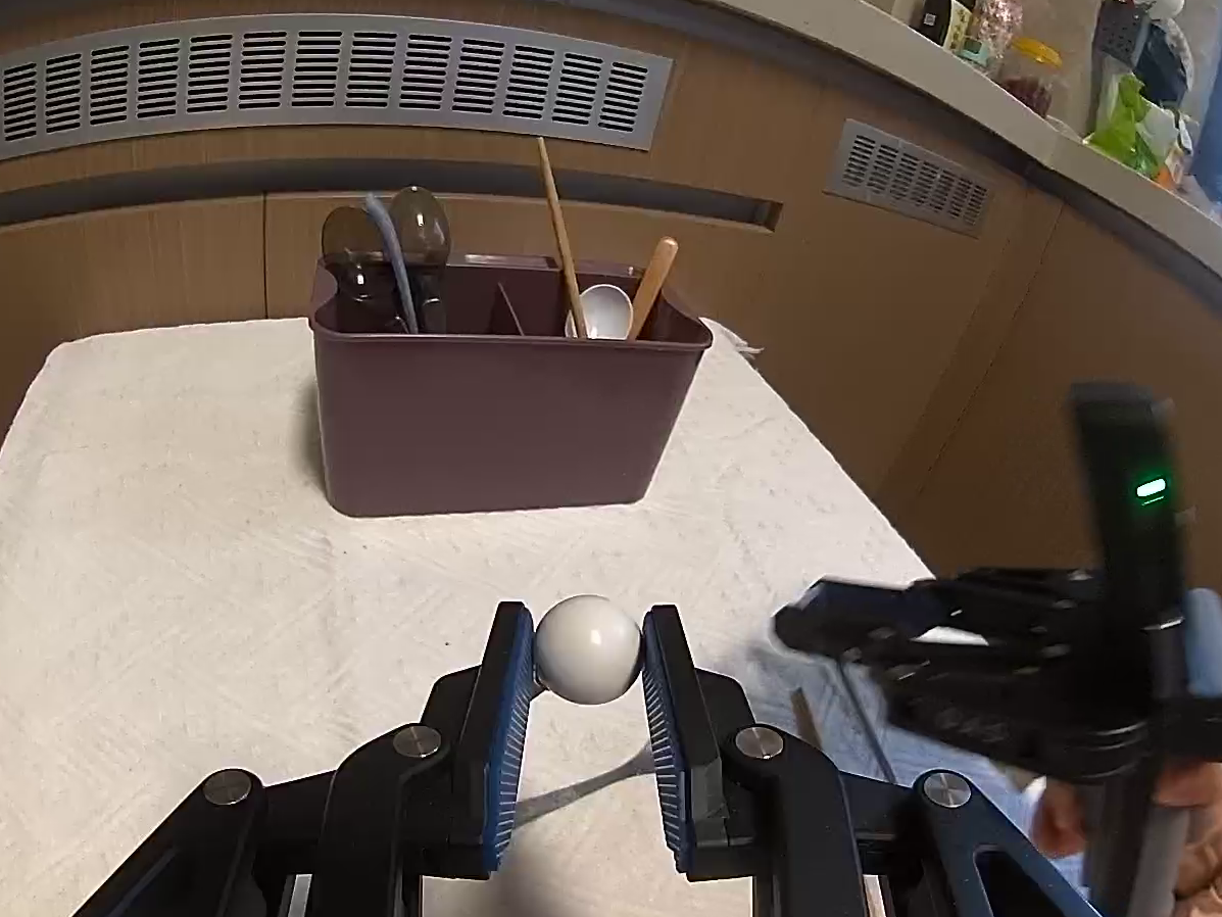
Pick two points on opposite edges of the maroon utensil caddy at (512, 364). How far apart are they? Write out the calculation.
Actual span ≈ 13.3 cm
Opposite edges: (508, 258), (518, 509)
Span in the image = √((518 − 508)² + (509 − 258)²) = 251 px
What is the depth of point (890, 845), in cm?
6.2
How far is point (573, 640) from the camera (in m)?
0.118
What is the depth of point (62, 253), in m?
0.328
